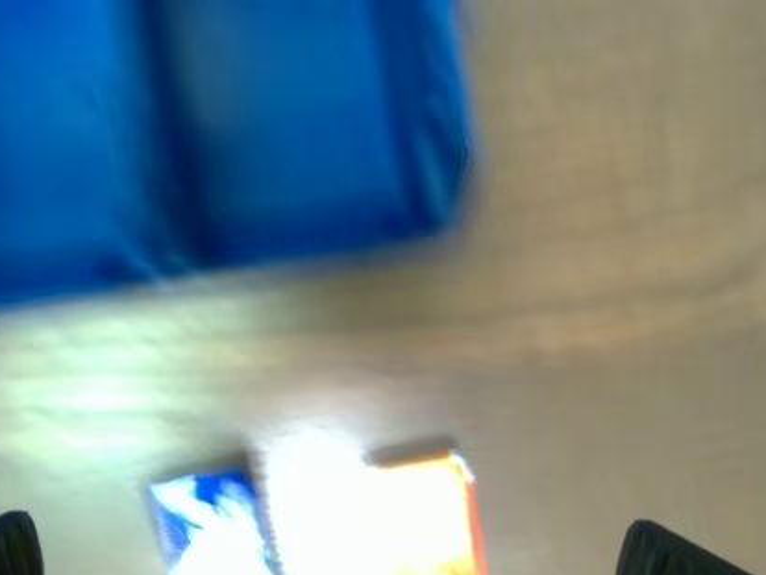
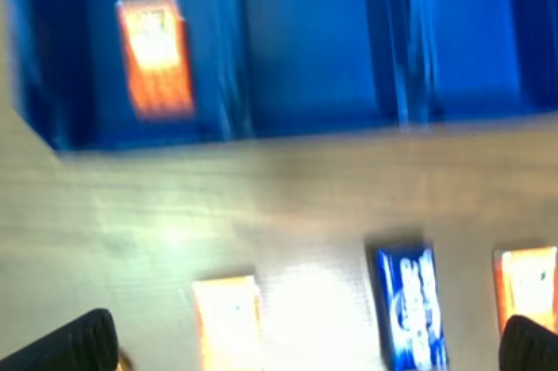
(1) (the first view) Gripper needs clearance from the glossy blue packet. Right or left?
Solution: right
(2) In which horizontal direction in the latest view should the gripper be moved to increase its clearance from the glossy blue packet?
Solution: left
